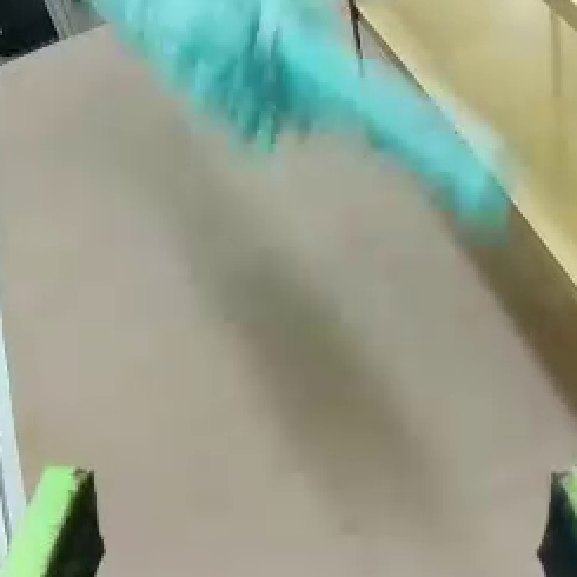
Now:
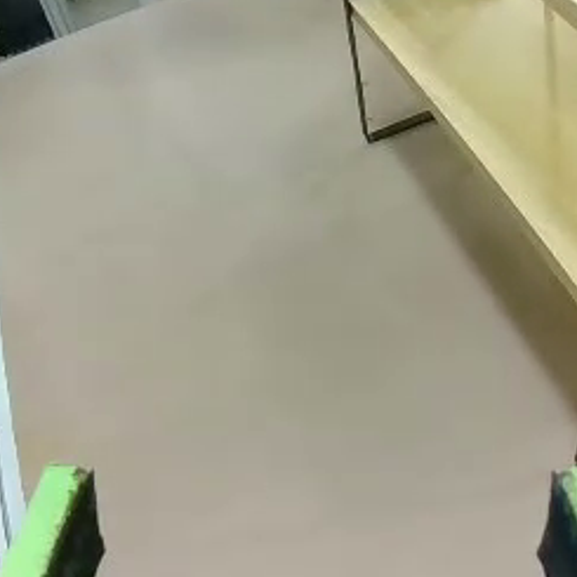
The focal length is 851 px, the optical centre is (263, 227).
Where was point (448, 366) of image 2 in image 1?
[452, 372]
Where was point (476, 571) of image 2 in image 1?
out of view
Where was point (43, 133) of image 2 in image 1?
[47, 134]
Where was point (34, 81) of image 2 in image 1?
[38, 82]
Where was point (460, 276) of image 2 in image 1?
[464, 282]
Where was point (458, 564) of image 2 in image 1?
[460, 570]
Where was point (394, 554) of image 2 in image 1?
[396, 560]
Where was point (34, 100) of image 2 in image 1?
[38, 101]
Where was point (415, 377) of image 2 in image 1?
[418, 384]
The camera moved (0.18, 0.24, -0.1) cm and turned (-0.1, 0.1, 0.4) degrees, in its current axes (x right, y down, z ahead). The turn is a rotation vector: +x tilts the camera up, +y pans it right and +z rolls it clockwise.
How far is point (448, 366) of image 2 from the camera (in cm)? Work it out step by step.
Same point in image 1: (452, 372)
Lens distortion: small
With the camera's turn undone = (452, 372) rotated by (0.1, -0.1, -0.4) degrees = (451, 369)
Parallax in x = 451 - 448 = 3 px, too small to triangulate
Depth: about 64.1 cm
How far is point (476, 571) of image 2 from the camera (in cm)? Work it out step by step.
Same point in image 1: out of view, so can't triangulate
Depth: about 52.7 cm
